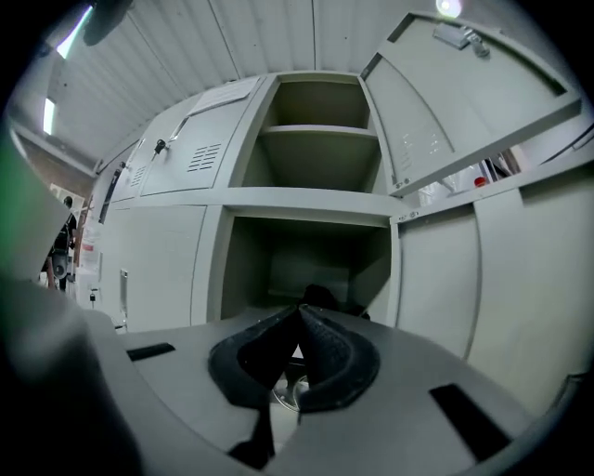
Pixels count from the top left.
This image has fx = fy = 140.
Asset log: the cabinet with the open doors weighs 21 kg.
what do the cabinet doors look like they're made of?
They look like painted sheet metal.
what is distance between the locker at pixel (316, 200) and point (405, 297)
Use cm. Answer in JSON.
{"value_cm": 17.0}
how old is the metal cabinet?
Can't tell from the photo.
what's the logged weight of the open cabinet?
It's logged at 21 kg.
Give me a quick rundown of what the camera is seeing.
A wide fisheye view from a gripper facing a light grey cabinet with several compartments, some with their doors swung open. The upper open compartment has a shelf and looks empty, and there's something dark in the lower one. The ceiling is ribbed with bright lights, and a cluttered area shows at the far left.
